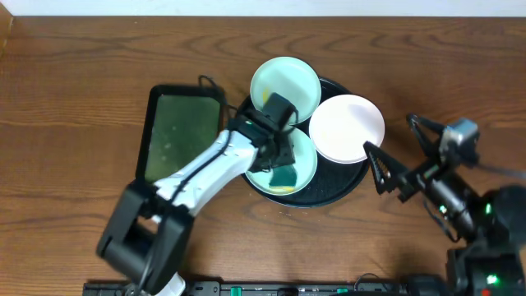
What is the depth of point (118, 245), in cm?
46.0
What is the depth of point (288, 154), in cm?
76.5
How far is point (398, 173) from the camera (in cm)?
50.4
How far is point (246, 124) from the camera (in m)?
0.611
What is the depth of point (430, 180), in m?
0.505
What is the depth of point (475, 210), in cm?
47.3
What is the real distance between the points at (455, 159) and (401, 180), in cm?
9.6
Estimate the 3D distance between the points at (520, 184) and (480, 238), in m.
0.097
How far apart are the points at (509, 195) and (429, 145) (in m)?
0.177
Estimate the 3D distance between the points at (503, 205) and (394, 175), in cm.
13.1
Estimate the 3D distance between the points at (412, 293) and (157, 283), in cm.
46.7
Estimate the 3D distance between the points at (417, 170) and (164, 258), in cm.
34.5
